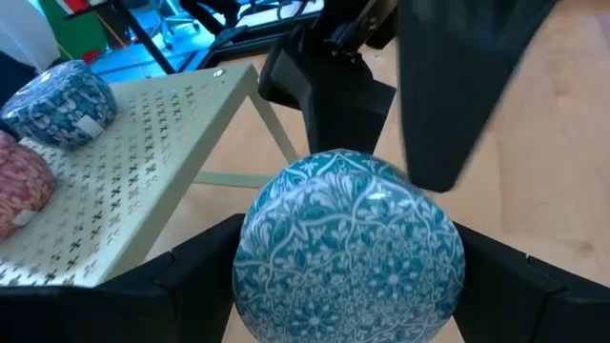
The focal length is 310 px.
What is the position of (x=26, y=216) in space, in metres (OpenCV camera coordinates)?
(-0.163, 0.025, 0.177)

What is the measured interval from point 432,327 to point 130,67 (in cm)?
380.9

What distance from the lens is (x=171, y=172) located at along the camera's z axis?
0.162m

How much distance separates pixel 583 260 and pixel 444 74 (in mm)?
204

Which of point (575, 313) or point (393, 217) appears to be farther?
point (393, 217)

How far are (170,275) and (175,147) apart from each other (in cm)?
12.8

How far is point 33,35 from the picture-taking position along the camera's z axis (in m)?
3.434

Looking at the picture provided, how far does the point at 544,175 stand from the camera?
0.233 metres

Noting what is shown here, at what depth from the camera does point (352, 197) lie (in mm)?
76

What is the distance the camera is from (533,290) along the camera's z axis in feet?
0.201

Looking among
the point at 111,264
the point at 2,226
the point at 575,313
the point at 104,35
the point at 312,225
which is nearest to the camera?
the point at 575,313

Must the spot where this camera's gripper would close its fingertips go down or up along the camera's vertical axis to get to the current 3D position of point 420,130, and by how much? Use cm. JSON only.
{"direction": "up", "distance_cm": 3.0}

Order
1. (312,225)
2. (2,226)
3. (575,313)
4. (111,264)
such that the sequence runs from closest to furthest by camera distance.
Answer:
(575,313), (312,225), (111,264), (2,226)

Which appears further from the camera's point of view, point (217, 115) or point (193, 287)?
point (217, 115)

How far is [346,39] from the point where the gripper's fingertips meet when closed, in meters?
0.089

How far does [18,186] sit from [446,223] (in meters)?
0.221

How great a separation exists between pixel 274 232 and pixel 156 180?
0.112 m

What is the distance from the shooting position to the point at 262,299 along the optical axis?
0.262ft

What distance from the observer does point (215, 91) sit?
20.2cm

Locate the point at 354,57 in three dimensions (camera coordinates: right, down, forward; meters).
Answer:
(0.022, -0.056, 0.148)

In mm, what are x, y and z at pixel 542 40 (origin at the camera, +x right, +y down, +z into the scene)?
(249, -142, 324)

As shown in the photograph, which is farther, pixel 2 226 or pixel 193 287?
pixel 2 226

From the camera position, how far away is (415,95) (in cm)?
7.4

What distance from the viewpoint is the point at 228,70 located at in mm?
215

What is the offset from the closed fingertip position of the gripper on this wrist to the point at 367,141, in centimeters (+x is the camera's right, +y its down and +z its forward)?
(1.6, -3.3, 2.4)

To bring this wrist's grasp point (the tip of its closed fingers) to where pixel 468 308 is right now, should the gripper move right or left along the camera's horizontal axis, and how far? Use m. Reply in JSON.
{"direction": "right", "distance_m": 0.033}

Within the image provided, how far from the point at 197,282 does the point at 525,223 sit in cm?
23.3
